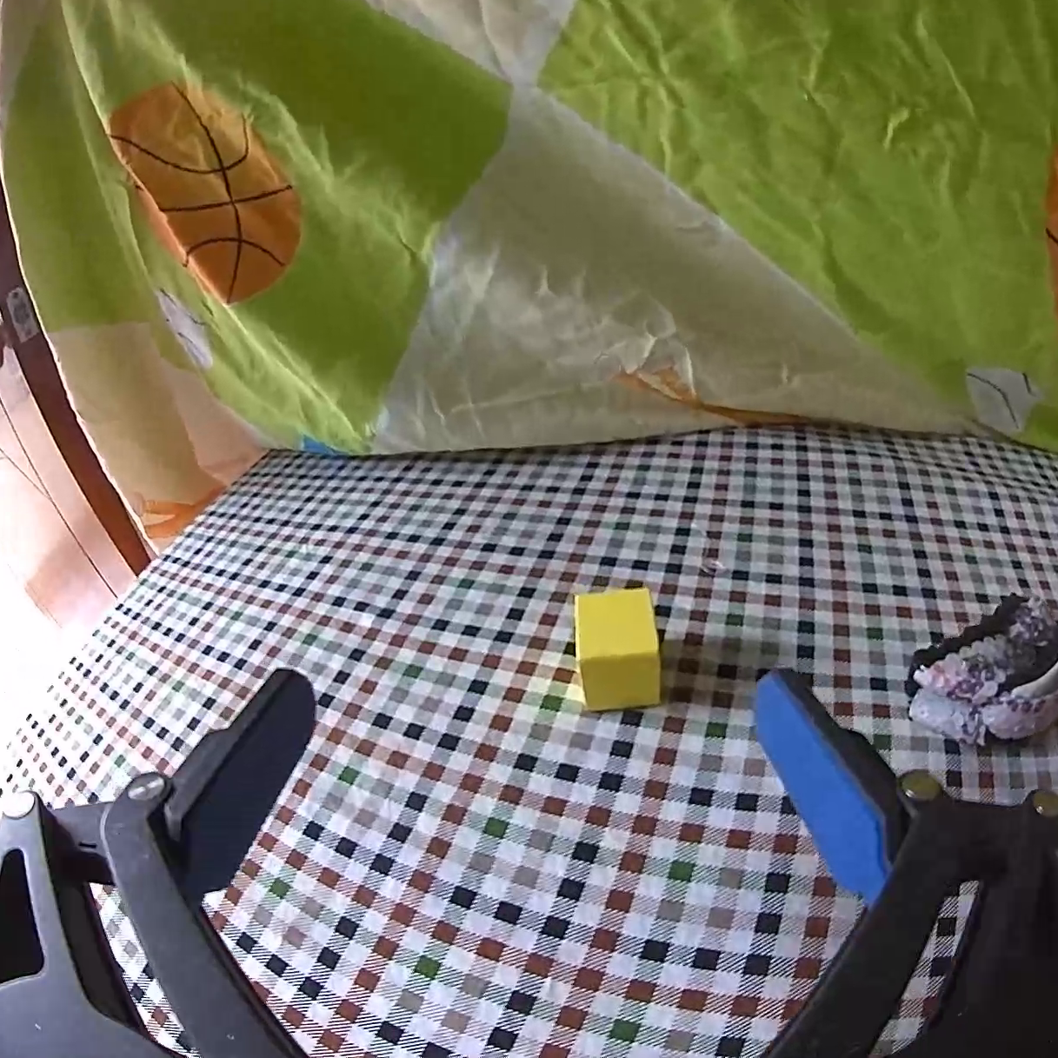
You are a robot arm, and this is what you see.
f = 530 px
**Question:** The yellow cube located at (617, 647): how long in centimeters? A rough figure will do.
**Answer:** Somewhere around 4 centimetres.

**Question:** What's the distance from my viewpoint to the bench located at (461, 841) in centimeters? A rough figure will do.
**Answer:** 14 centimetres, roughly.

